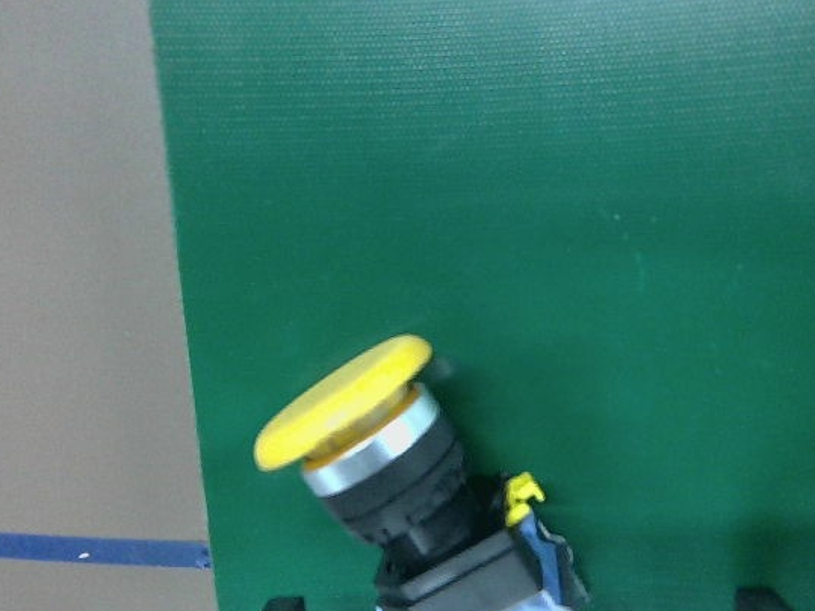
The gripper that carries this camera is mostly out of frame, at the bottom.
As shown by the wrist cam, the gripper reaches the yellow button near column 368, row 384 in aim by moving up.
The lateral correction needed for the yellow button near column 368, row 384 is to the left.
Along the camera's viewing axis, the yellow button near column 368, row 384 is 5.0 inches out.
